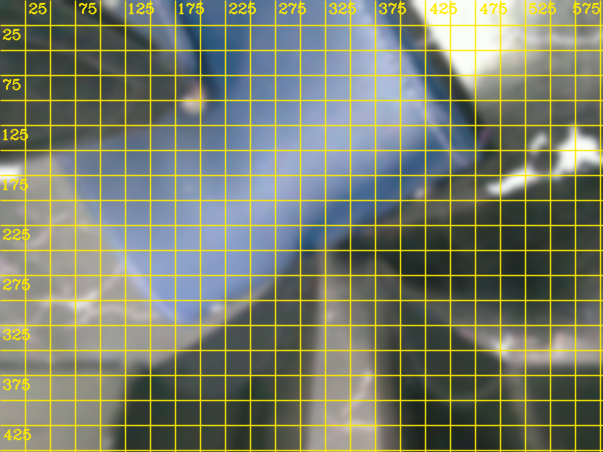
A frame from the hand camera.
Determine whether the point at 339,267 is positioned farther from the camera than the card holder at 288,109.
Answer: yep
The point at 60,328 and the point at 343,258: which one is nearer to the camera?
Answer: the point at 343,258
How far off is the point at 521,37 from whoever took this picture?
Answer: 11.7 cm
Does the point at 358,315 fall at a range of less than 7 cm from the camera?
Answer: nope
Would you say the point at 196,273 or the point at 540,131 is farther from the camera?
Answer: the point at 196,273
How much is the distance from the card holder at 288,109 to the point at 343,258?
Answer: 4.8 cm
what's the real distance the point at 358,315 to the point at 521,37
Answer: 8.6 cm
